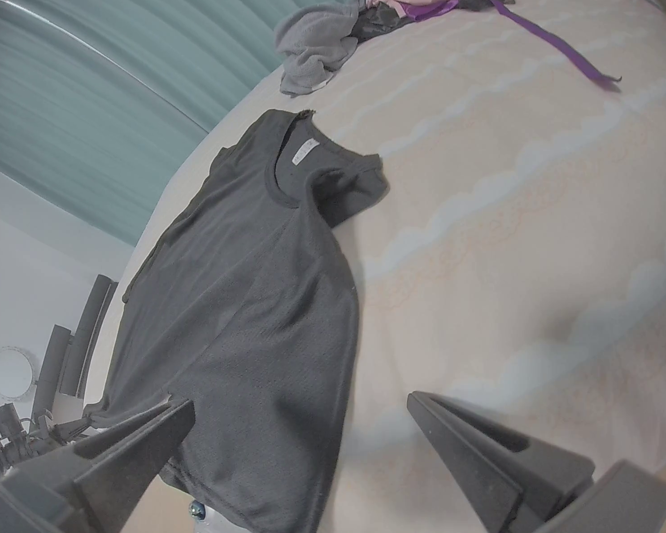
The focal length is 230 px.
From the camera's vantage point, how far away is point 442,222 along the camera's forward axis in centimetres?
11.3

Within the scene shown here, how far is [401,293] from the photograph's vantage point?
108 millimetres

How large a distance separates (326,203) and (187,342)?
17.6 cm

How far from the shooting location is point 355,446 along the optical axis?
0.082 meters

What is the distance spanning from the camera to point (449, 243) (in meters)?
0.106

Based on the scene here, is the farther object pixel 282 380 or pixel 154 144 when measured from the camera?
pixel 154 144

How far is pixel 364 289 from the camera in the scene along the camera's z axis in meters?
0.120

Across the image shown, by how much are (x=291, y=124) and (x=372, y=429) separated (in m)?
0.313

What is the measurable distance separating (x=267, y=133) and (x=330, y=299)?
11.10 inches

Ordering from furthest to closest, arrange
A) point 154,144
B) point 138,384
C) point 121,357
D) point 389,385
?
point 154,144 → point 121,357 → point 138,384 → point 389,385

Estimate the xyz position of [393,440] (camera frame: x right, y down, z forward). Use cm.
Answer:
(2.6, 6.7, 7.7)

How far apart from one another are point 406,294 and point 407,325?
0.048 ft

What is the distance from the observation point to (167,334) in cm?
19.9

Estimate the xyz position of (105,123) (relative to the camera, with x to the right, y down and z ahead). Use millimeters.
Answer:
(-1655, -1163, 1092)

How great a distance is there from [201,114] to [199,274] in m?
1.703

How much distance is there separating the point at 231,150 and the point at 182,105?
1508mm

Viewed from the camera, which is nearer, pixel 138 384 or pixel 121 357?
pixel 138 384

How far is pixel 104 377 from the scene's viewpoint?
1.212 feet

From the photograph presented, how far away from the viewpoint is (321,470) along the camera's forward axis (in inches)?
3.22

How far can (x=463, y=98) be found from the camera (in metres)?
0.143

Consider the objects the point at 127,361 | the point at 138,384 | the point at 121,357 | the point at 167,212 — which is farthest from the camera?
the point at 167,212

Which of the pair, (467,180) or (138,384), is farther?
(138,384)

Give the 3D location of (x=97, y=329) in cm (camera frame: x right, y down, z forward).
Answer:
(-212.5, 53.6, 140.1)
